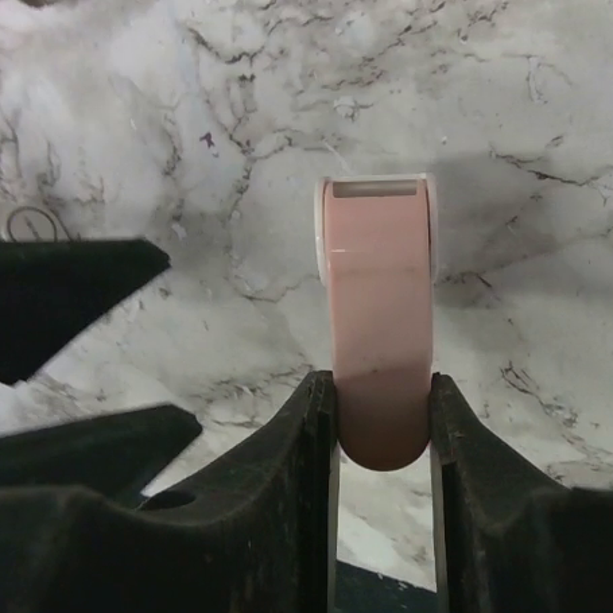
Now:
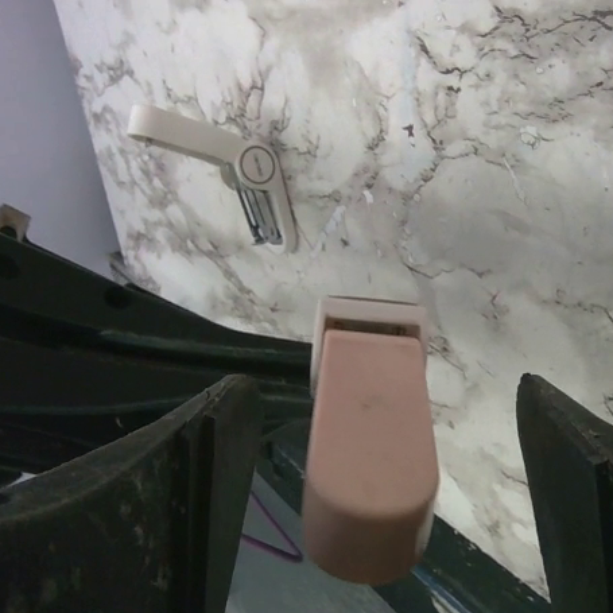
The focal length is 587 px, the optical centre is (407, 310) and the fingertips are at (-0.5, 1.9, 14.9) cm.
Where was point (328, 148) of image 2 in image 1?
[116, 188]
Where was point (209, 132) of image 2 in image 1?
out of view
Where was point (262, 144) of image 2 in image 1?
[32, 205]
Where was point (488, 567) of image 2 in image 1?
[425, 602]
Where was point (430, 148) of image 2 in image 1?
[237, 154]
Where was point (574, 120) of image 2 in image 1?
[391, 76]
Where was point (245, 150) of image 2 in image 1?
[11, 214]
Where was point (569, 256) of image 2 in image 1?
[422, 229]
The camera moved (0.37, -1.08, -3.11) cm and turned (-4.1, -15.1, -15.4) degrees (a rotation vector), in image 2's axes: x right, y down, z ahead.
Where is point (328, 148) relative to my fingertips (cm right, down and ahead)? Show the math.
Match in image 1: (116, 188)
Lens distortion: small
Corrected for the turn = (116, 188) rotated by (4.1, 15.1, 15.4) degrees = (329, 106)
Shift in y = 106 − 148 = -42 px
Pixels from centre = 106 − 310 = -204 px
Depth = (focal length × move down − pixels from centre × move ahead) / shift = (587 × (-1.08) − (-204) × (-3.11)) / (-42) = (-633.96 − 634.44) / (-42) = -1268.4 / (-42) = 30.2 cm
Right of the camera = (x − centre x) × depth / focal length = (328 − 407) × 30.2 / 587 = -4.1 cm
Down from the camera = (y − centre y) × depth / focal length = (148 − 310) × 30.2 / 587 = -8.3 cm
From the fingertips = (right, down, depth) − fingertips = (-4.1, -8.3, 30.2) − (-0.5, 1.9, 14.9) = (-3.6, -10.2, 15.3) cm
Between the fingers? no
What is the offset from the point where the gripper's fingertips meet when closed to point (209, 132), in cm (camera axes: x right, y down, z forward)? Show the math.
Match in image 1: out of view, so can't triangulate
Estimated depth ≈ 31.1 cm
Right of the camera = (x − centre x) × depth / focal length = (209 − 407) × 31.1 / 587 = -10.5 cm
Down from the camera = (y − centre y) × depth / focal length = (132 − 310) × 31.1 / 587 = -9.4 cm
From the fingertips = (right, down, depth) − fingertips = (-10.5, -9.4, 31.1) − (-0.5, 1.9, 14.9) = (-10.0, -11.3, 16.2) cm
Between the fingers? no
